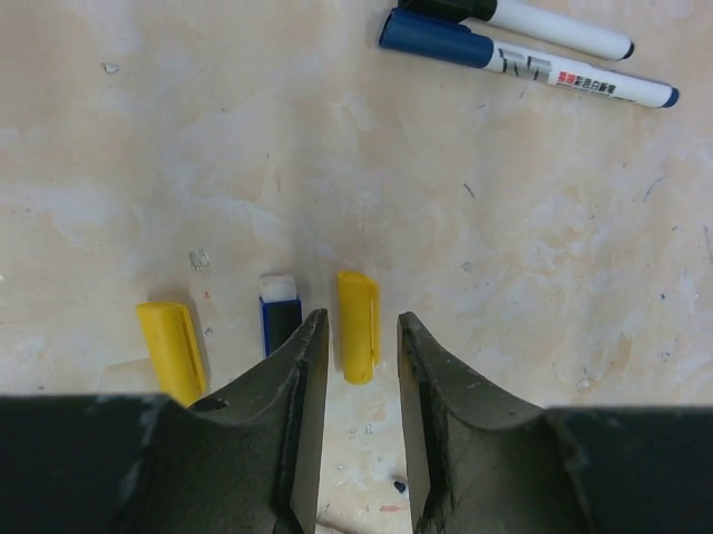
Along the viewing direction, how far away is the table at pixel [501, 279]?
Answer:
18.7 cm
Estimate the distance from the camera to point [381, 146].
Answer:
15.8 cm
Compute the norm of the vector from the yellow cap at pixel [357, 325] to the table at pixel [501, 279].
Answer:
7.0 cm
Report the depth value at the blue cap at pixel [436, 38].
Answer:
14.8 cm
How far would I have to move to get from the blue-capped marker at pixel [524, 61] to the blue cap at pixel [436, 38] in a straight line?
Answer:
3.8 cm
What's the z-distance of the blue-capped marker at pixel [524, 61] from the camera?
Answer:
16.1 cm
